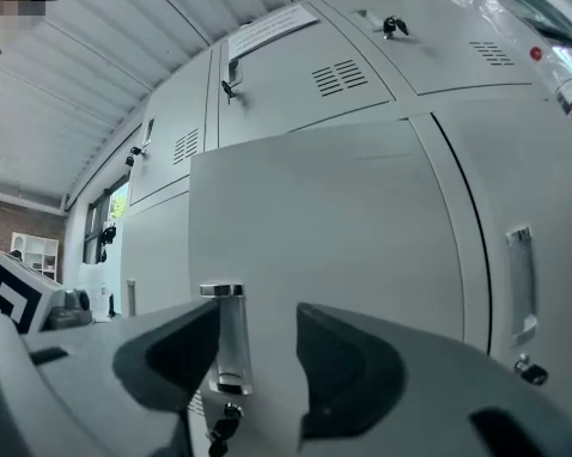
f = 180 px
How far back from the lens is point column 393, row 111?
About 17.6 cm from the camera.
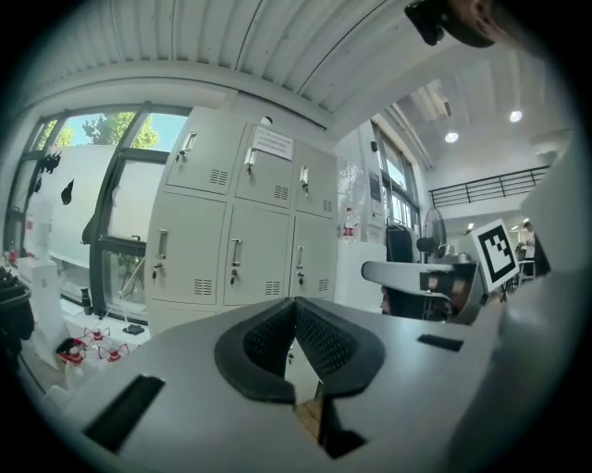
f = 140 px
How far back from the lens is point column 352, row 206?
About 94.8 cm from the camera.
